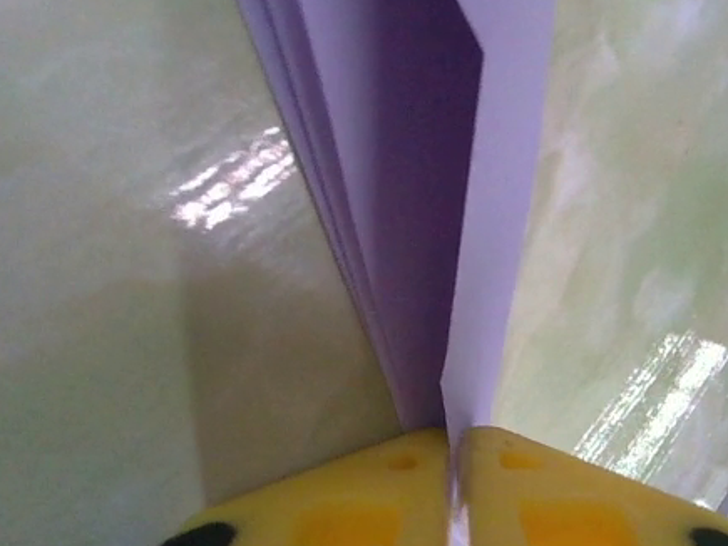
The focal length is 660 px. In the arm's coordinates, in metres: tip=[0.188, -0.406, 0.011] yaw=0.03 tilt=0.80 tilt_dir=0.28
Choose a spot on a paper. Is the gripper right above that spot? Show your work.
Paper: pixel (417, 146)
Where the gripper would land: (457, 417)
Error right in the picture ~ -0.011 m
Error up in the picture ~ 0.042 m
Picture right, in the arm's axes = (cos(yaw), sin(yaw)) = (cos(0.03), sin(0.03)) = (1.000, 0.030)
Picture up, in the arm's axes = (-sin(yaw), cos(yaw)) = (-0.030, 1.000)
Move = error right * picture right + error up * picture up = -0.011 * (1.000, 0.030) + 0.042 * (-0.030, 1.000) = (-0.012, 0.042) m
Target = tip + move = (0.188, -0.406) + (-0.012, 0.042) = (0.176, -0.364) m
Distance to move = sqrt((-0.012)**2 + 0.042**2) = 0.044 m
Lined up (within 0.02 m)? 0.044 >= 0.02, so no
